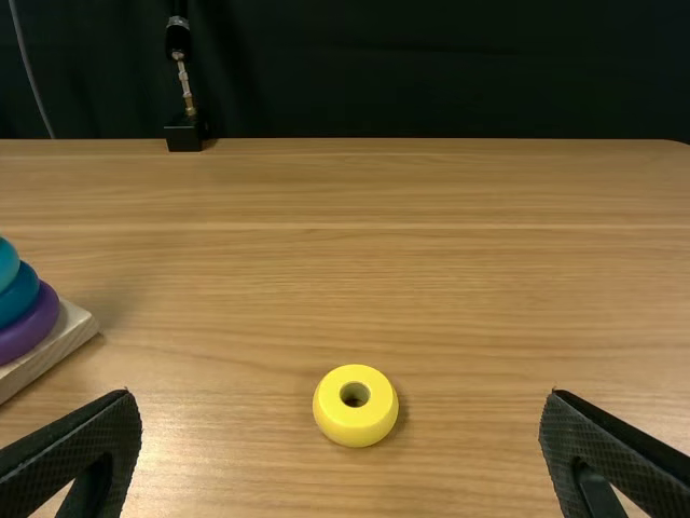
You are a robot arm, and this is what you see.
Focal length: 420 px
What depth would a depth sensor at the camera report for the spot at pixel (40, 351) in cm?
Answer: 27.2 cm.
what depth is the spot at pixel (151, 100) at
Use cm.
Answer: 69.0 cm.
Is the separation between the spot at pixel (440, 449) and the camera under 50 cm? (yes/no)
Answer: Yes.
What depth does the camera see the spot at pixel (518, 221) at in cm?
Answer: 42.0 cm.
